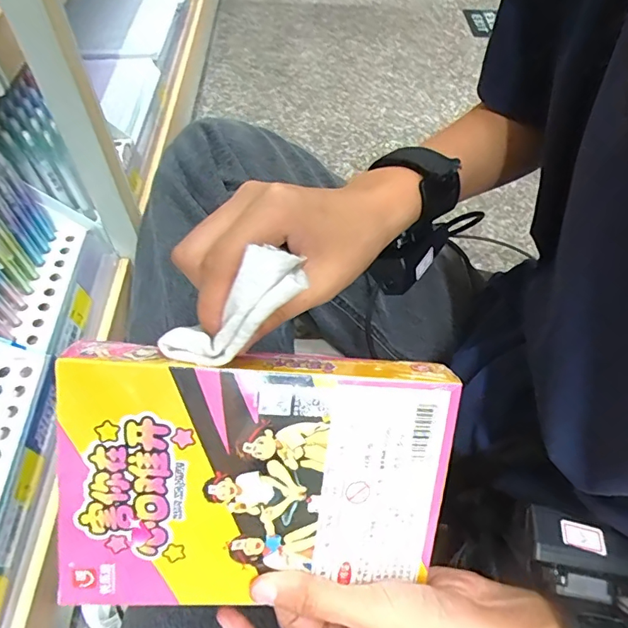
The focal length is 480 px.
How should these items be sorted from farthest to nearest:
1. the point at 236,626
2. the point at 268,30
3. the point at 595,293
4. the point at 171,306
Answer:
the point at 268,30 > the point at 171,306 > the point at 236,626 > the point at 595,293

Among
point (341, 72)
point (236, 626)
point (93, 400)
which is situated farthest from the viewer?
point (341, 72)

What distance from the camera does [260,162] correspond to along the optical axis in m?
0.45

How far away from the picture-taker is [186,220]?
1.446 ft

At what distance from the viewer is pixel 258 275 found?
21.1 centimetres

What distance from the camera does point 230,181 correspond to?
437 millimetres

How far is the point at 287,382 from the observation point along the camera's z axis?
0.23m

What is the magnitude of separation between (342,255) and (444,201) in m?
0.10

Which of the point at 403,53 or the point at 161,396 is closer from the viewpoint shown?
the point at 161,396

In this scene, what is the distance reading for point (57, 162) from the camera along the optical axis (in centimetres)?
44.7

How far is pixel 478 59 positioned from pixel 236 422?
109.8cm

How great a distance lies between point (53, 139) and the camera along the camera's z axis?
0.43 m

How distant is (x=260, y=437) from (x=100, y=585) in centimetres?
11.1

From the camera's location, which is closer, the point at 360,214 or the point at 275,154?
the point at 360,214

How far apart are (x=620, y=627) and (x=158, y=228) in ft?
1.46

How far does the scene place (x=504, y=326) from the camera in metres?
0.39

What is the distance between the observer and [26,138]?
42.2cm

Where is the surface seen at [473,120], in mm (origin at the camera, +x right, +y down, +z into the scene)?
(116, -140, 340)

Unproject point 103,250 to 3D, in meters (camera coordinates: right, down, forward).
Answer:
(-0.225, -0.068, 0.518)

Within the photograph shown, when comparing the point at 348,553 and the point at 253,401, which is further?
the point at 348,553

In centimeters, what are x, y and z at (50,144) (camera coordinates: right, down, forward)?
(-23.6, -15.3, 43.3)

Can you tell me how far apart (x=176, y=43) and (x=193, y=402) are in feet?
2.27

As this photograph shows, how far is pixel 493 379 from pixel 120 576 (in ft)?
0.91
